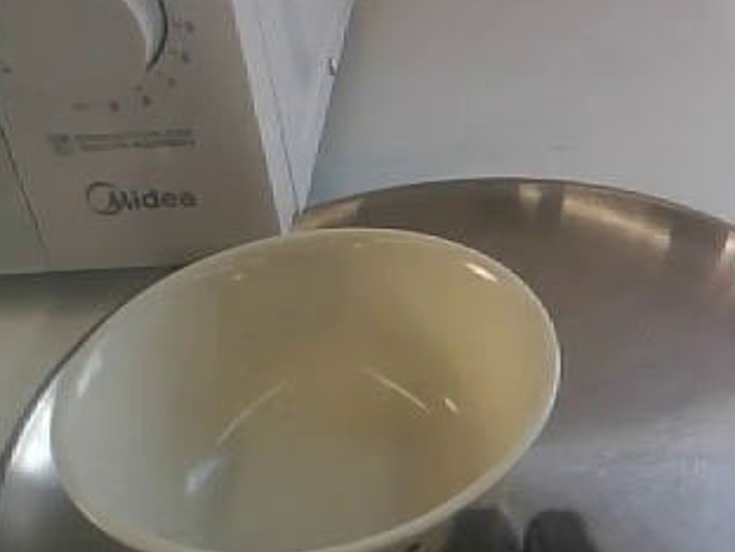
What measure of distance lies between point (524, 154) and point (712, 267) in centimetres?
12.6

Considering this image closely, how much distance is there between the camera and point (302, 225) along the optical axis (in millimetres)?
444

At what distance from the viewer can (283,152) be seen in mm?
435

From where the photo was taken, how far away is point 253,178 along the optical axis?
411 mm

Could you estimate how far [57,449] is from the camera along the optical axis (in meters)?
0.309

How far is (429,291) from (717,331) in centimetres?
10.7

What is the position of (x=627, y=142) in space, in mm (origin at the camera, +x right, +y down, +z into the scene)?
(116, -60, 510)

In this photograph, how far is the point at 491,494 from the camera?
281 mm

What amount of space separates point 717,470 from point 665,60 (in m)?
0.292

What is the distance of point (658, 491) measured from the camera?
33.5 cm

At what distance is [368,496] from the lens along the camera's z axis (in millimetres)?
345

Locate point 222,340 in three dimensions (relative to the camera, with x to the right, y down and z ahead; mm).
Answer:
(-45, 21, 375)

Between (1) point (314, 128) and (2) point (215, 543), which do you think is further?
(1) point (314, 128)

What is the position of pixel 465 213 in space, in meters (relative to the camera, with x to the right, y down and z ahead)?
(0.038, -0.024, 0.453)

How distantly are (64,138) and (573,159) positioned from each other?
8.51 inches

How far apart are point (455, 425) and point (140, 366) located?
0.097 metres

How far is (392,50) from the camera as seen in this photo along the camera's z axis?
0.617 meters

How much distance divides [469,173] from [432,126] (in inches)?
1.96

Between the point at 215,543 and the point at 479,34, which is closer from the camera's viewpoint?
the point at 215,543

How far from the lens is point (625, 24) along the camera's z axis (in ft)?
2.006

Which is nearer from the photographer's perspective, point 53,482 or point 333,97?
point 53,482
